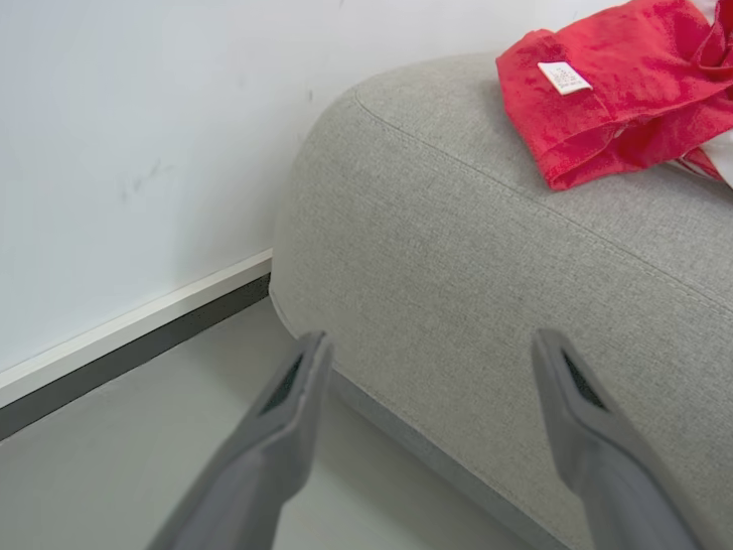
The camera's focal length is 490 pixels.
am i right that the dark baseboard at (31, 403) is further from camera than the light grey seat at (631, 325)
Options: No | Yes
Yes
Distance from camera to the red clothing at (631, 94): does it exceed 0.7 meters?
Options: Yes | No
No
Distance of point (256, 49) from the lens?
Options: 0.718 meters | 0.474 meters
0.474 meters
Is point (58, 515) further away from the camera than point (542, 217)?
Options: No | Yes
Yes
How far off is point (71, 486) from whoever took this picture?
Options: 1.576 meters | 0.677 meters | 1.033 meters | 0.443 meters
0.443 meters
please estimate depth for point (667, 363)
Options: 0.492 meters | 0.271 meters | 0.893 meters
0.271 meters
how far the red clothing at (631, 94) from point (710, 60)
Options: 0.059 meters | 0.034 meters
0.059 meters
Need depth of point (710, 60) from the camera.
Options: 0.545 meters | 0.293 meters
0.293 meters
